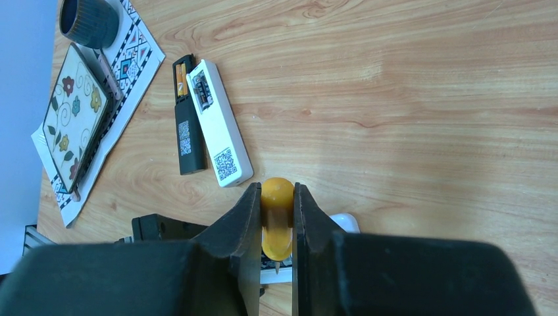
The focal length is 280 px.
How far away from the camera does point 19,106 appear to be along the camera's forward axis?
64.5 centimetres

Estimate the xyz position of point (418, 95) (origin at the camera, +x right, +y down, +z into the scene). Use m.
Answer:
(0.108, -0.046, 0.213)

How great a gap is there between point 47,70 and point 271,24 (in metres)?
0.67

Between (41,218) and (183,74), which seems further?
(41,218)

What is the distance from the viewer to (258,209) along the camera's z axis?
0.357 feet

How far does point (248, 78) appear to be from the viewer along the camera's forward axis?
1.020 feet

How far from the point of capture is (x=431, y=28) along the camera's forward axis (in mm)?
210

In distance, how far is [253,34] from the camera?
12.22 inches

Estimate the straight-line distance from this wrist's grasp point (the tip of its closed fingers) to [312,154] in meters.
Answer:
0.12

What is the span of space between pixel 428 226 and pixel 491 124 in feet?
0.27

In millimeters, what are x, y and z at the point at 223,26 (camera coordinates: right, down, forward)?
(-64, -156, 339)

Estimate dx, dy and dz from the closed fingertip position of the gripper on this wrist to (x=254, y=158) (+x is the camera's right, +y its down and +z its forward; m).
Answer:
(-0.016, -0.015, 0.149)

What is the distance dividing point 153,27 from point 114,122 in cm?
16.8

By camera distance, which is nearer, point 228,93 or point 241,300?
point 241,300

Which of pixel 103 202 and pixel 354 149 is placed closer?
pixel 354 149

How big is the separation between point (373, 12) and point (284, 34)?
0.09 m

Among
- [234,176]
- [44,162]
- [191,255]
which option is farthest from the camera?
[44,162]

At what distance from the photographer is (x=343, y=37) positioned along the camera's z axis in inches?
9.83

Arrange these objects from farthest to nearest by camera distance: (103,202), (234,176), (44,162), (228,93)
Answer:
(44,162) > (103,202) > (228,93) > (234,176)

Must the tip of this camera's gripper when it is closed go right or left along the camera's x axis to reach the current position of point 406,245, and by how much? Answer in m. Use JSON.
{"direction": "right", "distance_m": 0.022}

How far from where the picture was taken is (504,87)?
0.604ft

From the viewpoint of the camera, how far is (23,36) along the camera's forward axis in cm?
64.1

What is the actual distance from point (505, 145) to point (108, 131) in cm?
52.7

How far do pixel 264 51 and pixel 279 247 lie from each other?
0.743 ft

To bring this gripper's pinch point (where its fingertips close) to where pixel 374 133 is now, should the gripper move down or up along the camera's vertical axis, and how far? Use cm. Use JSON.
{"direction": "up", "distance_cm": 3.7}

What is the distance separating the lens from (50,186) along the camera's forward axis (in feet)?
2.03

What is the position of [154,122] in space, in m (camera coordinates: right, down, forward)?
(-0.177, -0.050, 0.408)
